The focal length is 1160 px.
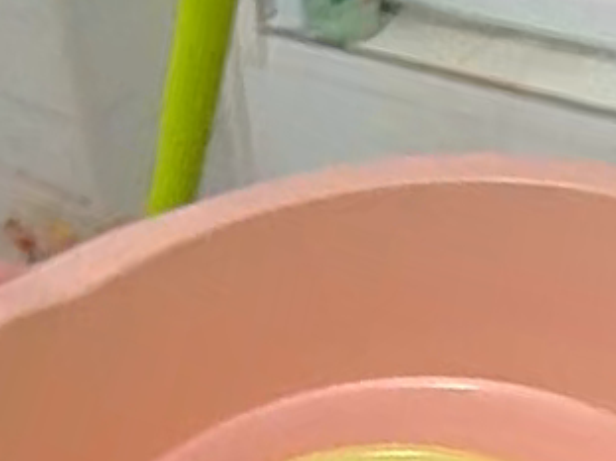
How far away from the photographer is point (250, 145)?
1.338 m

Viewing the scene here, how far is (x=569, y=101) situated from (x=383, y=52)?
21.3cm

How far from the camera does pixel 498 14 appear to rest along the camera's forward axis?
115.0cm

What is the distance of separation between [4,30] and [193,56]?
1.842ft

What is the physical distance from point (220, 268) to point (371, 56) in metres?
0.727

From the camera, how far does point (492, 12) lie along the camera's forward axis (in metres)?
1.153

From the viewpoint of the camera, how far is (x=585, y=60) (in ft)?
3.621

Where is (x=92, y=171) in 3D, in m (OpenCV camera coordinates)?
(-0.220, -0.061, 1.221)

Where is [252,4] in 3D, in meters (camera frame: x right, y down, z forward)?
(-0.059, -0.242, 1.262)

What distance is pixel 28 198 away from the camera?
4.121 ft

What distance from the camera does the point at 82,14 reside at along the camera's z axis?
113.2 cm

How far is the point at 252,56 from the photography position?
1294 millimetres

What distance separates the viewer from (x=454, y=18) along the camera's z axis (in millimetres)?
1177

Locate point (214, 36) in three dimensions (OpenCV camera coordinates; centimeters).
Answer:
(-5.2, -10.9, 66.2)

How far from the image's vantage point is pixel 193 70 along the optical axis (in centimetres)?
67.2

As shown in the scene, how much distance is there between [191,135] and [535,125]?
19.82 inches
